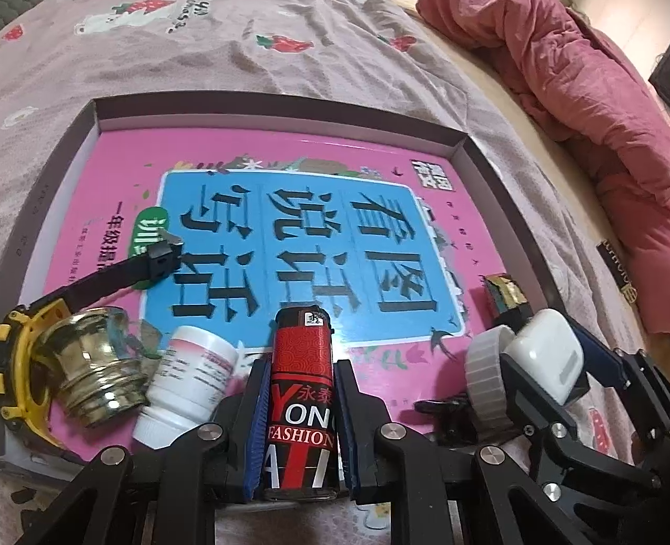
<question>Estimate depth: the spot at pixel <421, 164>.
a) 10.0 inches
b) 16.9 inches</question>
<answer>a) 10.0 inches</answer>
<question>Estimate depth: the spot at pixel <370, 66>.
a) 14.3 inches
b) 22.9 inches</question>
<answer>a) 14.3 inches</answer>
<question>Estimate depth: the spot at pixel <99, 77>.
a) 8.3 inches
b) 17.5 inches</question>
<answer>a) 8.3 inches</answer>
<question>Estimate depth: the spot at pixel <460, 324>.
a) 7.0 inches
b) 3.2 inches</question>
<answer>a) 7.0 inches</answer>
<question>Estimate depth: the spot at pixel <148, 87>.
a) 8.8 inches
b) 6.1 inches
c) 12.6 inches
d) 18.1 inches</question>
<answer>a) 8.8 inches</answer>
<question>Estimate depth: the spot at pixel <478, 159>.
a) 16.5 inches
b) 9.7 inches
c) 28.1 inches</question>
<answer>b) 9.7 inches</answer>
